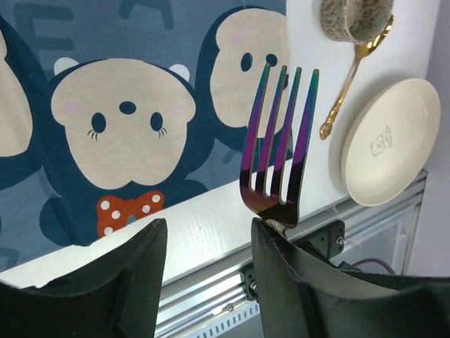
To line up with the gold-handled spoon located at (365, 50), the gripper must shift right.
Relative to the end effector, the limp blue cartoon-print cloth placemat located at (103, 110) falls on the left.
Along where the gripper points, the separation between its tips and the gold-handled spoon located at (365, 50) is 30.3 cm.
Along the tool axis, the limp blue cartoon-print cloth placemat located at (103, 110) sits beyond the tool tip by 15.6 cm.
